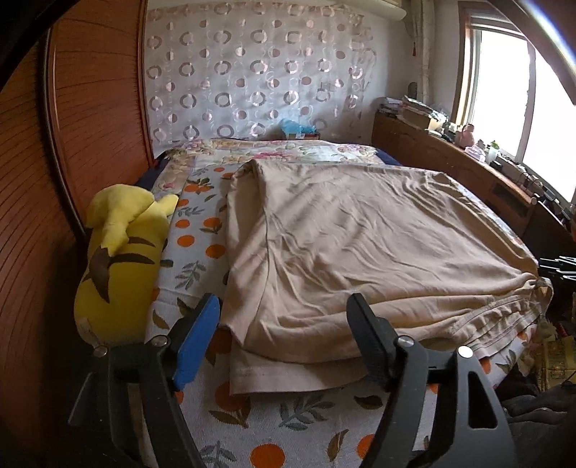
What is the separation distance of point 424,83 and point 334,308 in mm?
2412

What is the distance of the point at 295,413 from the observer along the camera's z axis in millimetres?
111

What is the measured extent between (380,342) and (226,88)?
6.797ft

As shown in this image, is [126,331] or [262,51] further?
[262,51]

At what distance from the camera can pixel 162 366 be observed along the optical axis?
62mm

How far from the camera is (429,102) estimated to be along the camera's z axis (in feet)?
4.933

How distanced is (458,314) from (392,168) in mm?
363

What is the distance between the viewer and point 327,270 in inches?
7.75

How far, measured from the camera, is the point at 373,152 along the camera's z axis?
137.7cm

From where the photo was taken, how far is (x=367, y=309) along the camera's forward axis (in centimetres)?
9.3

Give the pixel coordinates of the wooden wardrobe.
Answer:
[72, 108]

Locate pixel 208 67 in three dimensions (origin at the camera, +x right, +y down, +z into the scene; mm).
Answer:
(-621, -1476, 1369)

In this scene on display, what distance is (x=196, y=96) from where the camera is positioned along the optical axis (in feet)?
4.990

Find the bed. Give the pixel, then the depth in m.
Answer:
(202,230), 0.240 m

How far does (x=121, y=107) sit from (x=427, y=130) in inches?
80.59

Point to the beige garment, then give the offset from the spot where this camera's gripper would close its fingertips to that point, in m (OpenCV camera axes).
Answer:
[360, 245], offset (0.085, -0.031, 0.102)

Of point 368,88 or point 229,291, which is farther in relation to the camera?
point 368,88

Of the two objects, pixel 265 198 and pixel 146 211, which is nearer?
pixel 265 198

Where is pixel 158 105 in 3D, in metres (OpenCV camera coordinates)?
(-1.098, -1.211, 1.475)

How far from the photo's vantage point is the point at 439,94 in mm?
1370
